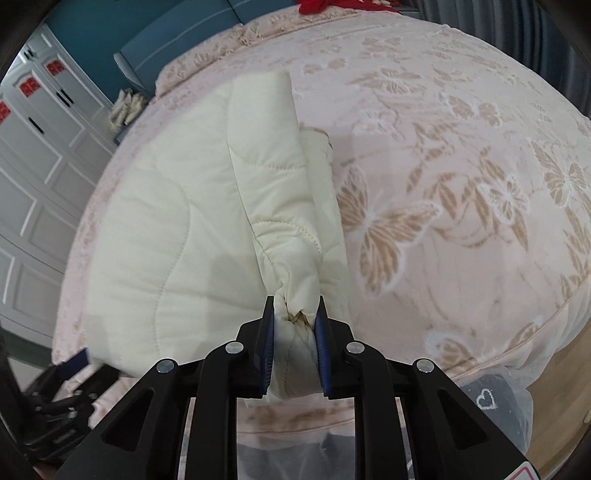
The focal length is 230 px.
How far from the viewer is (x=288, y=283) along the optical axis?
0.347ft

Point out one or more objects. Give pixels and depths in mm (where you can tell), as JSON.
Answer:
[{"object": "white wardrobe", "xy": [33, 155]}, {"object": "garment", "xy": [207, 206], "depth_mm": 129}]

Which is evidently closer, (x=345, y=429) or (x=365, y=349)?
(x=365, y=349)

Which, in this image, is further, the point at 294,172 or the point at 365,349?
the point at 294,172

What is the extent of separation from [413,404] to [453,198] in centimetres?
19.6

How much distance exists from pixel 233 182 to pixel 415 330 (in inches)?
6.51

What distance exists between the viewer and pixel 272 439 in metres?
0.151

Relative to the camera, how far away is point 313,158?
0.562ft

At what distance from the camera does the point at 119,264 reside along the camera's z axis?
0.126 meters

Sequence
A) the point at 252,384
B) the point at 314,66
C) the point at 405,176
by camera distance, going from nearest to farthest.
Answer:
the point at 252,384, the point at 405,176, the point at 314,66

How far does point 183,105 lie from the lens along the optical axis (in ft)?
2.158

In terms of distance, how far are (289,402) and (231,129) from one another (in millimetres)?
217

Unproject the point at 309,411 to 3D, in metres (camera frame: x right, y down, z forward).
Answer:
(0.010, 0.135, 0.154)

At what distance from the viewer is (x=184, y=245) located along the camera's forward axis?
0.409 feet

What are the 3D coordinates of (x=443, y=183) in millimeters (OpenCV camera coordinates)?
(148, -66, 191)

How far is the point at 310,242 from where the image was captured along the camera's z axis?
12.1 centimetres

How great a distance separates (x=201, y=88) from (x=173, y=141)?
827 millimetres

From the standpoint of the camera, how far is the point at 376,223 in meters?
0.200
